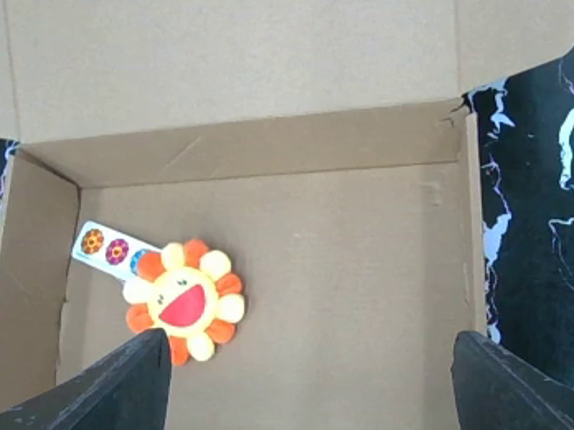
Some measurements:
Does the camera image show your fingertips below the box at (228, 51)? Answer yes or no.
yes
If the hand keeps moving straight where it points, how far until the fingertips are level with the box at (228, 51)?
223 millimetres
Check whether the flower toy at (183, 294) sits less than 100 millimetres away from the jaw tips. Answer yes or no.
no
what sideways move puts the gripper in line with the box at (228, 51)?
left: 44 millimetres
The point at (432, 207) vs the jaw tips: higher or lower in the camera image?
higher
